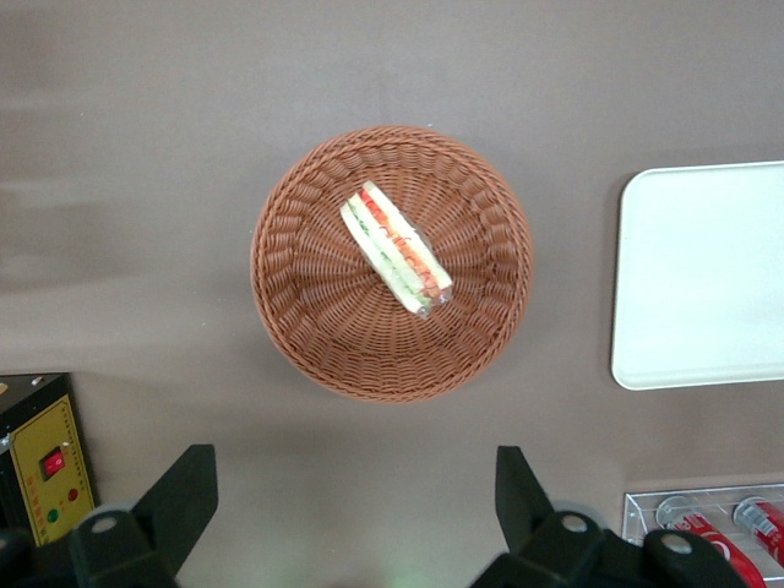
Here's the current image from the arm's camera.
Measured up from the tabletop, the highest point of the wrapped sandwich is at 13.0 centimetres.
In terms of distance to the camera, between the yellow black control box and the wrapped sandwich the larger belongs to the yellow black control box.
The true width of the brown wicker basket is 29.0 centimetres.
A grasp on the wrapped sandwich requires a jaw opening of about 5.2 centimetres.
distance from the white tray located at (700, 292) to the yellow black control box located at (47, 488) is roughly 78.3 centimetres
